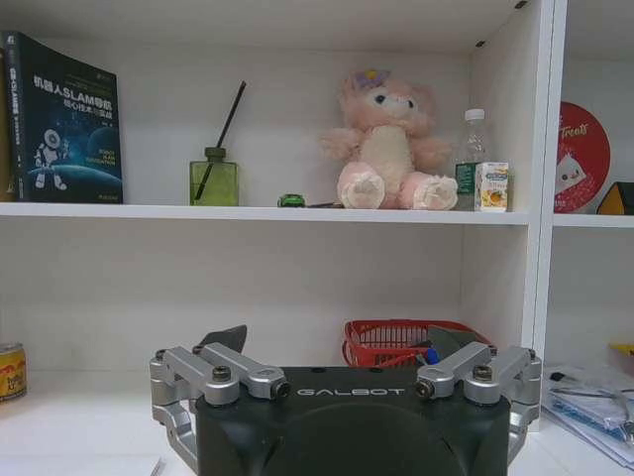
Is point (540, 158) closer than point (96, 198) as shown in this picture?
Yes

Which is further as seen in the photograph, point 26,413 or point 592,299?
point 592,299

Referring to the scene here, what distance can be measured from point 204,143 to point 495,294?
2.026ft

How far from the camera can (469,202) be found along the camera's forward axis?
26.39 inches

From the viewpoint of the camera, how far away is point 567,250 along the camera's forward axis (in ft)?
2.735

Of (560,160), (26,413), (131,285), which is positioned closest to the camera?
(26,413)

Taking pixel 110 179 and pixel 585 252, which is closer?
pixel 110 179

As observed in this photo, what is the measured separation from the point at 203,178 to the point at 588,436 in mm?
770

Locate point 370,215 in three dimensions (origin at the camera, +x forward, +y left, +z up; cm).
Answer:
(56.6, -7.6, 4.0)

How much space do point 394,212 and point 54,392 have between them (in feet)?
2.252

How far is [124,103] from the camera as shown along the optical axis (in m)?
0.764

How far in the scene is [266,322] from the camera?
81.7 centimetres

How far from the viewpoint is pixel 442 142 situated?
27.70 inches

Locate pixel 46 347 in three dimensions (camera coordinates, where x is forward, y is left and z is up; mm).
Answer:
(801, 562, -215)

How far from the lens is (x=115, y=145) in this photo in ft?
2.463

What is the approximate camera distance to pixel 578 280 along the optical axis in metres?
0.840

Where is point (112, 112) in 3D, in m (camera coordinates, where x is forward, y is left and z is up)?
(0.745, 0.394, 0.251)

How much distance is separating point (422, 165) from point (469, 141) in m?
0.088

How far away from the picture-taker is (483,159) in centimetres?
65.7

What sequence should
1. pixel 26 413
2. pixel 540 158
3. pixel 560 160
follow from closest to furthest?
1. pixel 540 158
2. pixel 26 413
3. pixel 560 160

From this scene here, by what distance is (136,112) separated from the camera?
2.517 feet

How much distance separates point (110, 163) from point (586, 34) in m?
0.905

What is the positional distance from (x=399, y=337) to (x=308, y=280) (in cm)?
22.6
